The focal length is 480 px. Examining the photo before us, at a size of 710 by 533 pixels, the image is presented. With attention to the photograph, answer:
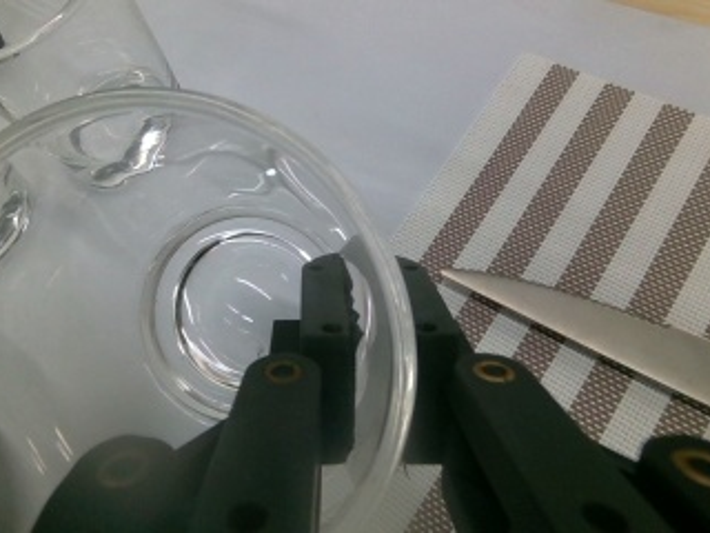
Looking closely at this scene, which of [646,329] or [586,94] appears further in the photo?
[586,94]

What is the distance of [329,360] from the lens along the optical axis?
0.08 metres

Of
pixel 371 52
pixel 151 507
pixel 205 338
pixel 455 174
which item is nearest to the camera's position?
pixel 151 507

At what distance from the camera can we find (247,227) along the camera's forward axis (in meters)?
0.16

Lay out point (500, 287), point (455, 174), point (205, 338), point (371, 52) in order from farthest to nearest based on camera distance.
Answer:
point (371, 52)
point (455, 174)
point (500, 287)
point (205, 338)

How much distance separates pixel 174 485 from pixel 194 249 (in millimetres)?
111

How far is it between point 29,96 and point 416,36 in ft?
0.54

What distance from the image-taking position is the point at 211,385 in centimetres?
14.5

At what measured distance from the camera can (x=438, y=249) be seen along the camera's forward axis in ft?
0.61

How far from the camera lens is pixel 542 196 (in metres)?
0.19

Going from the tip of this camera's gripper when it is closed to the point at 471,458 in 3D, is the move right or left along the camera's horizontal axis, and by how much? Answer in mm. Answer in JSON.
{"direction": "right", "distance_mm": 17}

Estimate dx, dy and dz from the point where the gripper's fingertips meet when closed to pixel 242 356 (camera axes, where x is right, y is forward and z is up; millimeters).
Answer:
(-34, 33, -21)

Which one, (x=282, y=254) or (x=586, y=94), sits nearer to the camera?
(x=282, y=254)

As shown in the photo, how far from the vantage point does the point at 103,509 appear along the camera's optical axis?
1.93 inches

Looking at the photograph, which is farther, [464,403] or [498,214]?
[498,214]

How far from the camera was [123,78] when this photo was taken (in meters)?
0.18

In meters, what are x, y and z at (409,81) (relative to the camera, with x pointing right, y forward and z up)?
(0.024, 0.220, 0.084)

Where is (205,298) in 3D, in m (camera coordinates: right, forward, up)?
(-0.048, 0.152, -0.010)

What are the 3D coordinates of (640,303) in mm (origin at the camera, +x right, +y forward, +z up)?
(96, 171, -12)

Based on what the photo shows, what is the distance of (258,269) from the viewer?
0.15m

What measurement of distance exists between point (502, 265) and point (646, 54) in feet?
0.37

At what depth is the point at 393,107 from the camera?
0.22 m

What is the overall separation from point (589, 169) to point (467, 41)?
0.272 ft

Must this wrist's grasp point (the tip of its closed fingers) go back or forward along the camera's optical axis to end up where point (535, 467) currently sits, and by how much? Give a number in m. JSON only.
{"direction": "back", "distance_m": 0.058}

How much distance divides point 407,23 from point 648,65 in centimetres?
10.5

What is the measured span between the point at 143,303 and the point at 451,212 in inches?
4.69

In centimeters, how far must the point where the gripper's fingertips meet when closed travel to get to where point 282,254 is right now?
5.1
